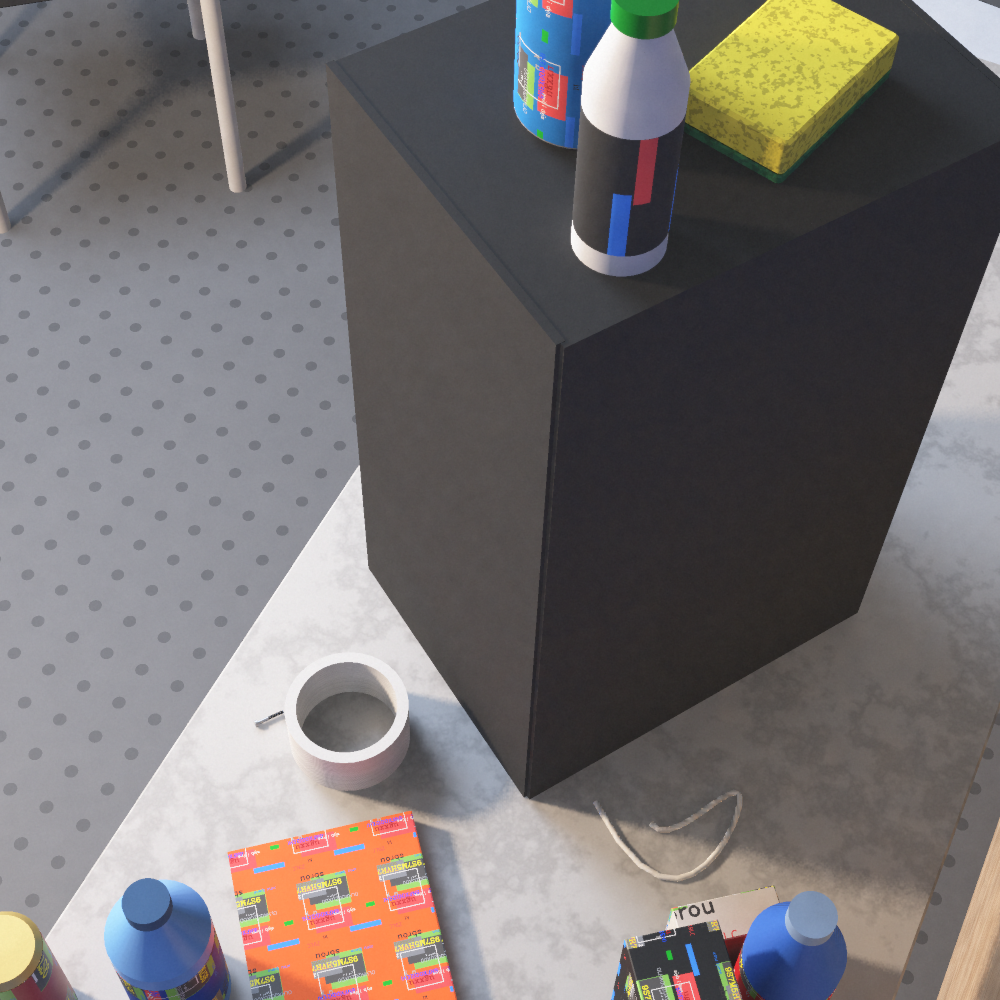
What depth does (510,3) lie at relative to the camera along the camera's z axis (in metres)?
0.995

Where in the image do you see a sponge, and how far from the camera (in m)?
(786, 82), 0.917 m

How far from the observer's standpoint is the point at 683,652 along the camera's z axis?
1.241 metres

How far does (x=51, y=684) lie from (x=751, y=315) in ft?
5.135

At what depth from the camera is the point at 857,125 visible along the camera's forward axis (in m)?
0.943

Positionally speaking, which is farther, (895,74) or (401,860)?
(401,860)

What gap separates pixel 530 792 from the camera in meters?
1.280

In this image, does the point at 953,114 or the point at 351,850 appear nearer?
the point at 953,114

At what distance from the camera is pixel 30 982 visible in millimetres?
1081

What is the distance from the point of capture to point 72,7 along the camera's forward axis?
9.945 ft

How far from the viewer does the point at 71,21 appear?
301.0cm

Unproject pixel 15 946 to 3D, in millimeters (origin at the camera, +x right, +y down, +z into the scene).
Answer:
(-307, 283, 1082)

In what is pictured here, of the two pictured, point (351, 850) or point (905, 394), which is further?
point (351, 850)

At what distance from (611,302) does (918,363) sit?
1.023ft

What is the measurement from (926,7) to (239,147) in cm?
106.9

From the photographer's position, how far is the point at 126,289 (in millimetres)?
2661

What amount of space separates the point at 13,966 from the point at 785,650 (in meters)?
0.629

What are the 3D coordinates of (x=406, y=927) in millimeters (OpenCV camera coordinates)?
(-66, 304, 1214)
